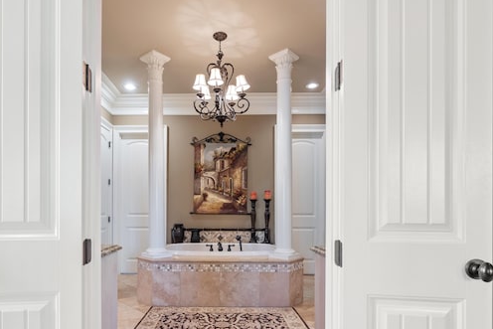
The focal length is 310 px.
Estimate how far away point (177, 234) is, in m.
4.977
